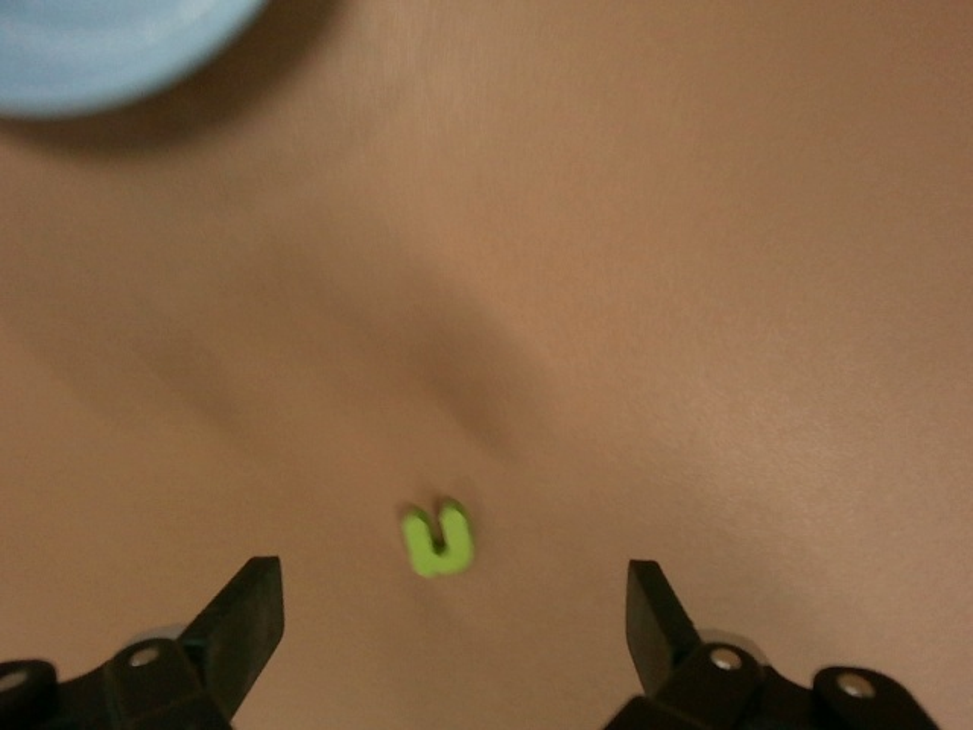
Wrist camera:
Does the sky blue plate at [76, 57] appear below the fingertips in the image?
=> No.
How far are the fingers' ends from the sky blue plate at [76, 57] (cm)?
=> I estimate 20.5 centimetres.
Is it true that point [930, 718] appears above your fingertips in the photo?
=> No.
